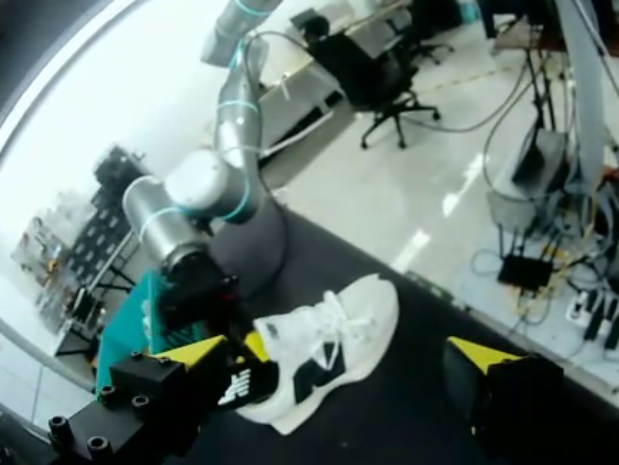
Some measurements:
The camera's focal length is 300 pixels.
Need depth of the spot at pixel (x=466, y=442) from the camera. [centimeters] 24.6
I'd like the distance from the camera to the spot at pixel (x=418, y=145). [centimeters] 197.6
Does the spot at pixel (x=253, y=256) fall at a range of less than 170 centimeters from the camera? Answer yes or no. Yes
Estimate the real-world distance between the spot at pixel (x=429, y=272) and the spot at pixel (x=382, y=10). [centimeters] 307.9
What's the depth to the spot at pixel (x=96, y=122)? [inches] 91.1
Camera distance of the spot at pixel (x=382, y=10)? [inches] 106.7
